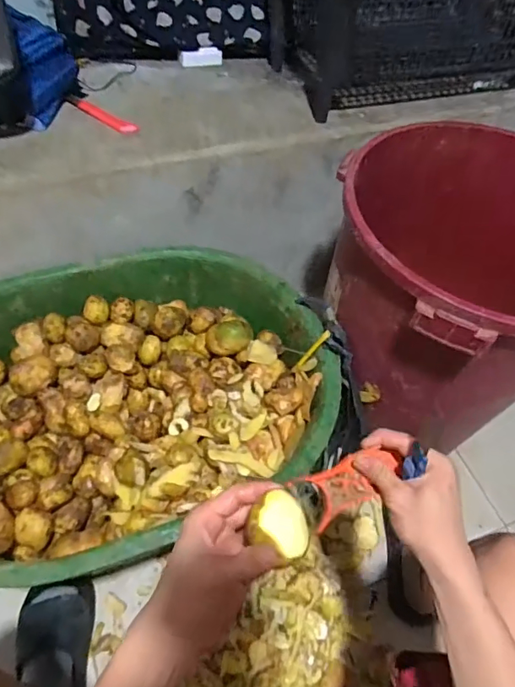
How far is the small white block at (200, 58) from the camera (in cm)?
106.4
